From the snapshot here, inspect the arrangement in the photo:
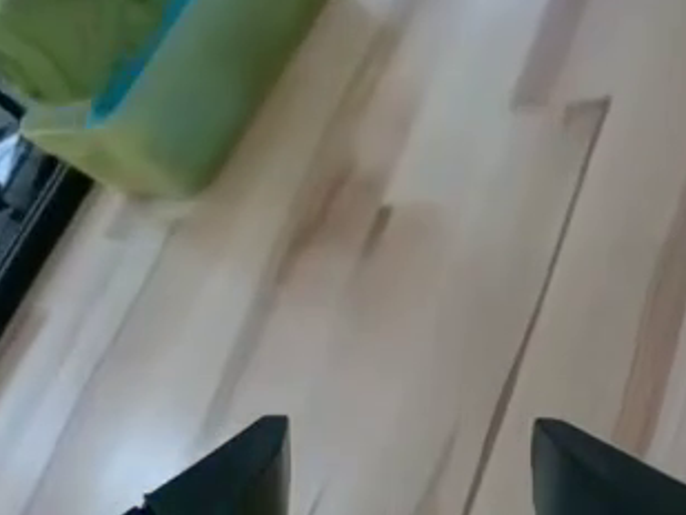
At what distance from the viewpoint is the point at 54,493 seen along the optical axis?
31.0cm

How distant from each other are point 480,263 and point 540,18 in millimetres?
117

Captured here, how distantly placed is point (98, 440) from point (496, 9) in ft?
0.84

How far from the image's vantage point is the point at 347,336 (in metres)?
0.26

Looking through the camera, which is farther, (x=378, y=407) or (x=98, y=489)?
(x=98, y=489)

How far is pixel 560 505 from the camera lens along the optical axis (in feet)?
0.30

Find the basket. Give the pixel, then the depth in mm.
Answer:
(187,72), 370 mm

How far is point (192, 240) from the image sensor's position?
1.187 feet

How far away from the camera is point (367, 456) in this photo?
0.732 ft

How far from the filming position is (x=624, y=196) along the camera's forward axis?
0.22 m

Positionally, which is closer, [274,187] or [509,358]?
[509,358]

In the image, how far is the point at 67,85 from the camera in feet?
1.32

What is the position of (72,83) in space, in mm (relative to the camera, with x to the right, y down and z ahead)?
(-148, -95, 403)

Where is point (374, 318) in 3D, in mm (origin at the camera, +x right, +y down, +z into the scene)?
(11, 22, 257)

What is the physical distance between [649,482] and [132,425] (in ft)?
0.86

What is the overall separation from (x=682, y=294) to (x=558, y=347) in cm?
3.6

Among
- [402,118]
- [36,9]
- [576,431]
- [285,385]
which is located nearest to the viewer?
[576,431]

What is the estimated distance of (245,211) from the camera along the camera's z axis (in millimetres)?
348
